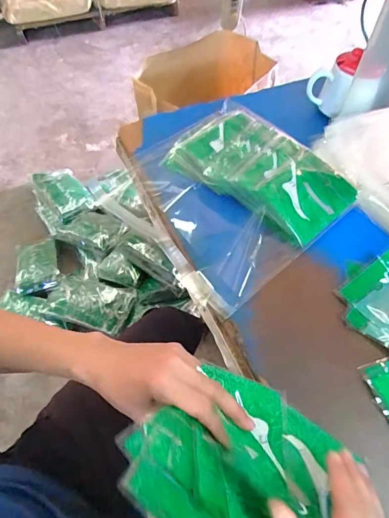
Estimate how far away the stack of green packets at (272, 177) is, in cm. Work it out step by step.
Endpoints: (189, 129), (336, 219)
Physical size ≈ 26.4 cm
Size in the image = sqrt((336 - 189)^2 + (219 - 129)^2) = 172 px
Focal length ≈ 370 px
Depth = focal length * physical size / size in the image = 370 * 26.4 / 172 = 56.8 cm
